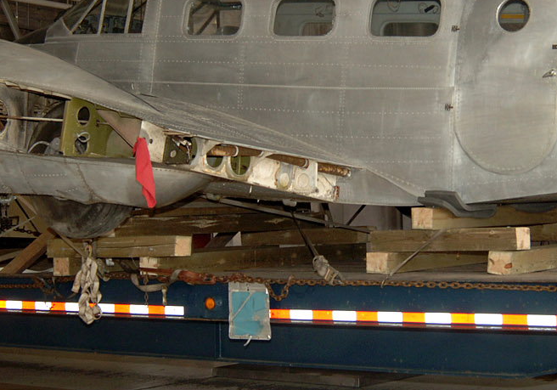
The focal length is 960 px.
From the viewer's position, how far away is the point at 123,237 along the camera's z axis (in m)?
9.46

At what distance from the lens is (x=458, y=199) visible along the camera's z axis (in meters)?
8.04

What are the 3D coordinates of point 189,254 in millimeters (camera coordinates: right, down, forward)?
(-794, 532, 8792)

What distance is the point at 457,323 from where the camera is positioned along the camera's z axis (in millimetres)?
7067

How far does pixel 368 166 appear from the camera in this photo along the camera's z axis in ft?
27.7

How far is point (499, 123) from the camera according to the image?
7807 mm

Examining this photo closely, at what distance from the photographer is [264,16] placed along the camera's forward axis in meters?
8.93

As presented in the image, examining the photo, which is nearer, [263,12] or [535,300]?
[535,300]

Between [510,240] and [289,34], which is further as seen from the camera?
[289,34]

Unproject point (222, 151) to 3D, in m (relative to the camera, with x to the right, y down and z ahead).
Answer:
(-0.48, -0.37, 8.22)

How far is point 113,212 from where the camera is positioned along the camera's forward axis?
29.6 feet

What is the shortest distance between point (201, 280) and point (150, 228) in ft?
6.13

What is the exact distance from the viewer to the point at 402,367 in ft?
24.5

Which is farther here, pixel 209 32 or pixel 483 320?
pixel 209 32

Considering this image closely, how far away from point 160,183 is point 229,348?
158 cm

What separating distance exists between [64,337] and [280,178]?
2.83 m

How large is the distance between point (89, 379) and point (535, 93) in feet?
23.8

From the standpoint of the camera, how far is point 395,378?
1155cm

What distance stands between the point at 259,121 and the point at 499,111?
228cm

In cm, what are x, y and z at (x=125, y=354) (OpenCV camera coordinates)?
(-142, 148, 919)

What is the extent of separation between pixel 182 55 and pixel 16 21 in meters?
12.2
